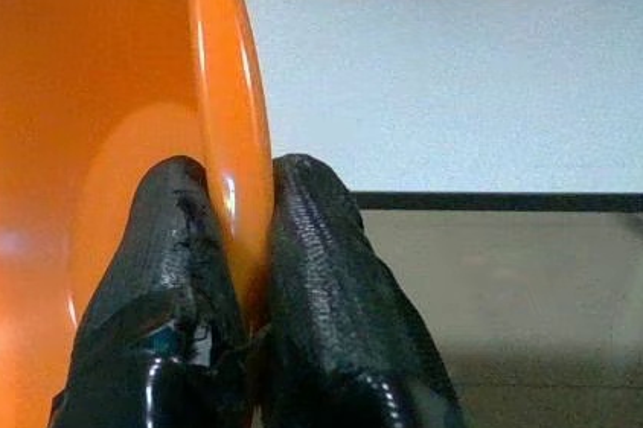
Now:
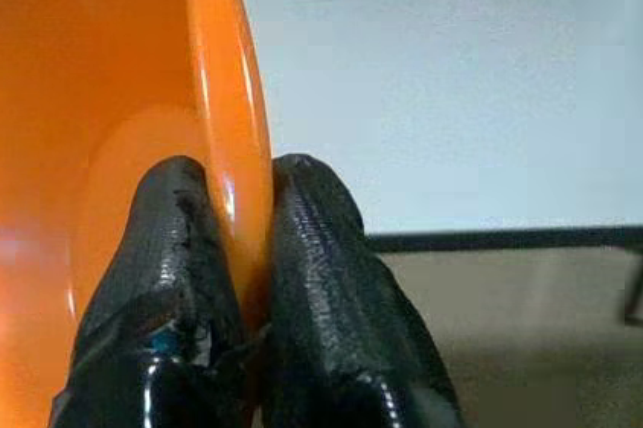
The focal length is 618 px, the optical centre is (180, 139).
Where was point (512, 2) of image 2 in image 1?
[611, 9]
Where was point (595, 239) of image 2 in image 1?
out of view
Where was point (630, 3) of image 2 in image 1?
out of view
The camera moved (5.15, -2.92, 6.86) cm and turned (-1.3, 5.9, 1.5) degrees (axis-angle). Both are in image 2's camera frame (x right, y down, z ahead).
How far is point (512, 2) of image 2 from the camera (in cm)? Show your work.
In image 1: (611, 9)
Lens distortion: small
Corrected for the turn = (611, 9) rotated by (1.3, -5.9, -1.5) degrees = (521, -7)
Disparity in x = 521 − 512 = 9 px, too small to triangulate
Depth by eye ≈ 86.2 cm
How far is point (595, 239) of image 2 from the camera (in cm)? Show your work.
In image 1: out of view, so can't triangulate
Depth by eye ≈ 35.4 cm
